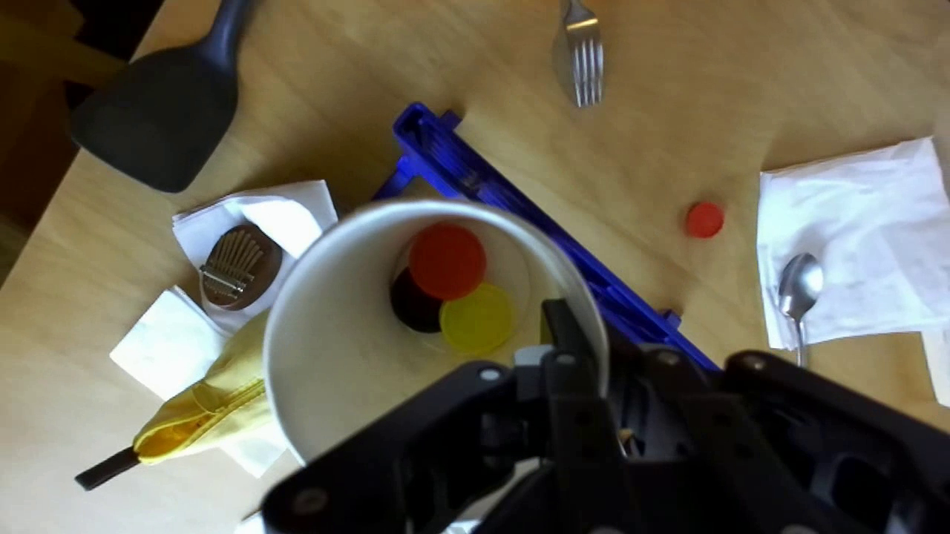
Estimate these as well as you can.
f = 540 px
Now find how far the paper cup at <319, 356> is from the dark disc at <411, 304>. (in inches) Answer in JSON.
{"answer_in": 2.2}
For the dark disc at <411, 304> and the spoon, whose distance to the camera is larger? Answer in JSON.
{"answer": "spoon"}
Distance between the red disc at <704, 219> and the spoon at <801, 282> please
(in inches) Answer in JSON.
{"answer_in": 4.1}
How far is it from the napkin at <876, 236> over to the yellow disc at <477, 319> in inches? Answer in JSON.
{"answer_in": 17.4}
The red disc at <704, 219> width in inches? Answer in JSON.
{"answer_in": 1.3}
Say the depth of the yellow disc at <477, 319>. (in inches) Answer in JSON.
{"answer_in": 8.7}
